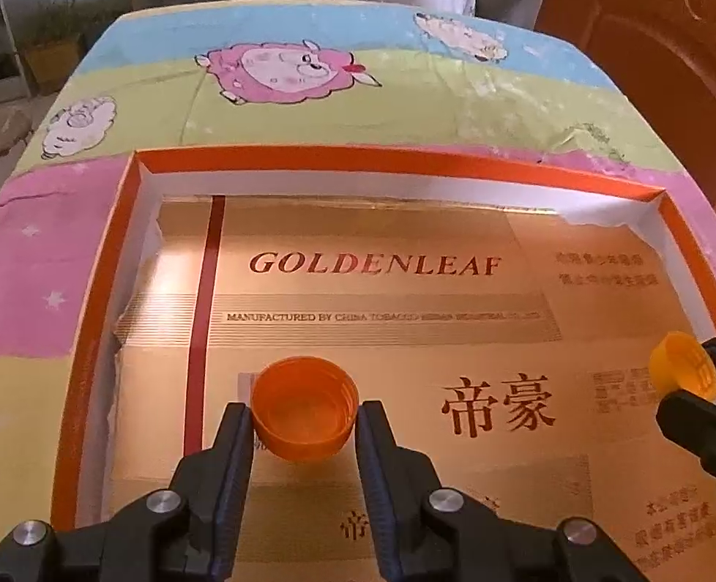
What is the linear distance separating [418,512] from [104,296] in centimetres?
13.0

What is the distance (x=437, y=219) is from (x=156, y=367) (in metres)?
0.145

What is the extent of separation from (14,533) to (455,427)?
0.142m

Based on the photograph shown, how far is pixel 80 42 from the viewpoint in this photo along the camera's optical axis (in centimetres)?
120.1

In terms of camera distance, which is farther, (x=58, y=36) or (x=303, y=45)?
(x=58, y=36)

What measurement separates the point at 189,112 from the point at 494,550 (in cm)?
27.8

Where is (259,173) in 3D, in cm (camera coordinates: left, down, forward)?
(4.5, -5.4, 19.9)

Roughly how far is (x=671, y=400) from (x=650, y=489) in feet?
0.220

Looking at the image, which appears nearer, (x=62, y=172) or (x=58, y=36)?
(x=62, y=172)

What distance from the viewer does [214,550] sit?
0.068m

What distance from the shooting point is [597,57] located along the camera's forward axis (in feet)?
2.248

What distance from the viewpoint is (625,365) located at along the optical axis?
0.183 meters

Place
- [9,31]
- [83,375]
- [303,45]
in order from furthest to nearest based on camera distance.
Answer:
[9,31]
[303,45]
[83,375]

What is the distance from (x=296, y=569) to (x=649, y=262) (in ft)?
0.794

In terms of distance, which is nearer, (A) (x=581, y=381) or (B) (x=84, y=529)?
(B) (x=84, y=529)

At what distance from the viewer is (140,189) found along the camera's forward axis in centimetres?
18.1

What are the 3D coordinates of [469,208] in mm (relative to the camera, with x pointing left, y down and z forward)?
(-58, -43, 226)

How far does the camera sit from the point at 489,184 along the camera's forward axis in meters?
0.218

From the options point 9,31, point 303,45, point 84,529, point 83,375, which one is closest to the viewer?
point 84,529

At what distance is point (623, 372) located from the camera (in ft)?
0.592

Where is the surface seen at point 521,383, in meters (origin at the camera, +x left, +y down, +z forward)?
(-0.067, 0.037, 0.171)

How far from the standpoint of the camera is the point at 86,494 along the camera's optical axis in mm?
113

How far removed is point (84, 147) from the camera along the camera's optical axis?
22.5 centimetres
